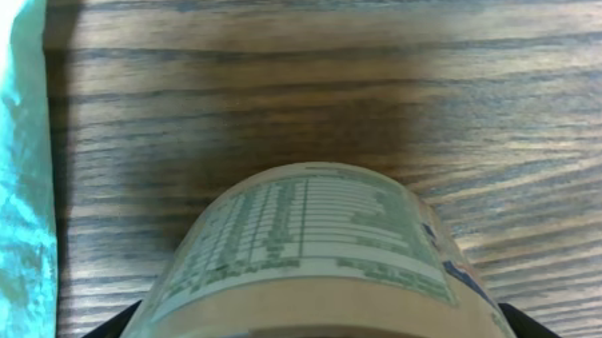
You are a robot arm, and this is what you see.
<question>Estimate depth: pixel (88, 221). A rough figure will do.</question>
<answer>0.11 m</answer>
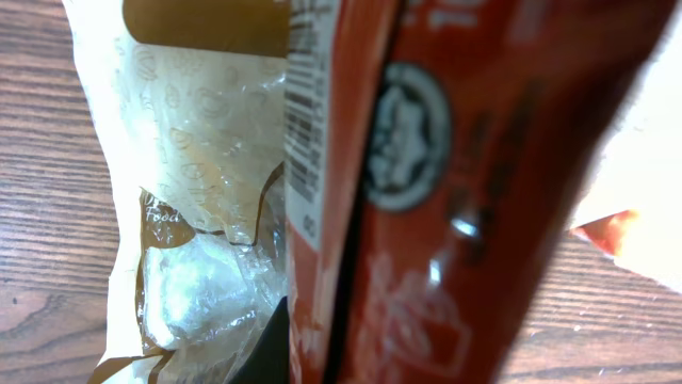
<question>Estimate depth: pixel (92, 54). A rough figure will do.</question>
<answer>0.10 m</answer>
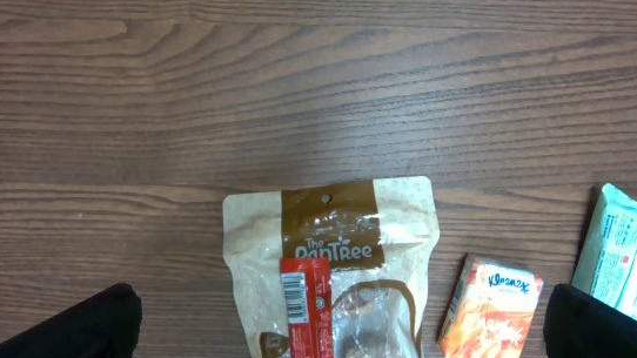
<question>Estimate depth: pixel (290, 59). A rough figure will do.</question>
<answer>0.29 m</answer>
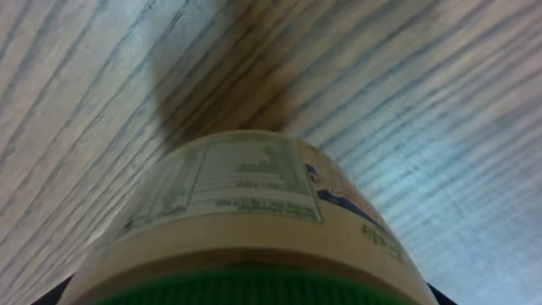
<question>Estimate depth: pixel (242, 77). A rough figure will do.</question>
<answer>0.13 m</answer>
